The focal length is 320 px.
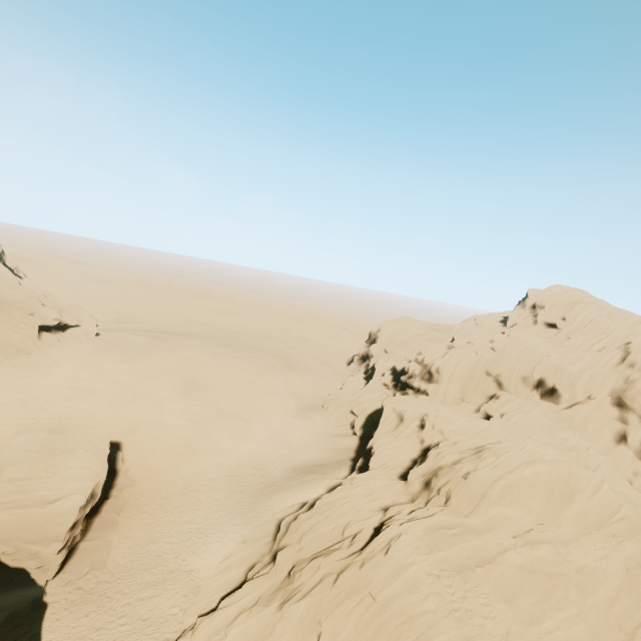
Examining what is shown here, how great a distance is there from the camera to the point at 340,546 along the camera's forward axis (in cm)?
1894

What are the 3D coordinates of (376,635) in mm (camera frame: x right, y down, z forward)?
(2454, 13905, 14148)

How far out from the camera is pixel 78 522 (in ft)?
71.1

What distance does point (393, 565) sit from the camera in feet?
52.3

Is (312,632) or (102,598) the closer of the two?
(312,632)

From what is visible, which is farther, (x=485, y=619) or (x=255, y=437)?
(x=255, y=437)

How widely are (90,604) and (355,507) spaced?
56.3 ft

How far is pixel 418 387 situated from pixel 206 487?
27601 mm

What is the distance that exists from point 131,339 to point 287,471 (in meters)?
32.7

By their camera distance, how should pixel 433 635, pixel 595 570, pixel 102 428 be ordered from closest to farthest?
pixel 433 635
pixel 595 570
pixel 102 428

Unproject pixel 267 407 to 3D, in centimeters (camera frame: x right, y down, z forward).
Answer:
(-738, 1216, 4497)

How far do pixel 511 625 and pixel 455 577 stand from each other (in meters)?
2.58

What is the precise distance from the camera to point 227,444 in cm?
3553

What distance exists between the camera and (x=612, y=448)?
29078 millimetres

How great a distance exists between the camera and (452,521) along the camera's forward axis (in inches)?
716

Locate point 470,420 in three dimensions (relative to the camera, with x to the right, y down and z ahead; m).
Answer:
(13.99, 9.31, 29.94)

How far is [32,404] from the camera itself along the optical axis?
100ft

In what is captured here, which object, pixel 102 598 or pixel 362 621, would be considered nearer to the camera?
pixel 362 621

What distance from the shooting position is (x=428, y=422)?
31172 millimetres

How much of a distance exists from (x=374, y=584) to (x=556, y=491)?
13415 millimetres

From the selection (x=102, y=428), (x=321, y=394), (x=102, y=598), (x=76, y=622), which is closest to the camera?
(x=76, y=622)

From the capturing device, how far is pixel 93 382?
35.8 meters

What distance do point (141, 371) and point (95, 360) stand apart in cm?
544
